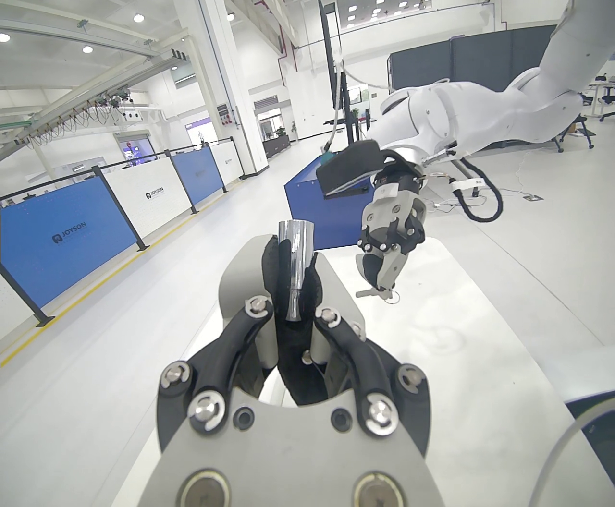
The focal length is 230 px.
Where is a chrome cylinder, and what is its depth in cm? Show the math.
Location: (298, 231)
Opposite edges: (296, 220), (296, 321)
Size in the image = 321 - 220 = 101 px
True size: about 4.9 cm
Depth = focal length * true size / size in the image = 230 * 4.9 / 101 = 11.2 cm
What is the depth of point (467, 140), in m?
0.281
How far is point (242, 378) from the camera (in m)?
0.075
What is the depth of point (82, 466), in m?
0.875
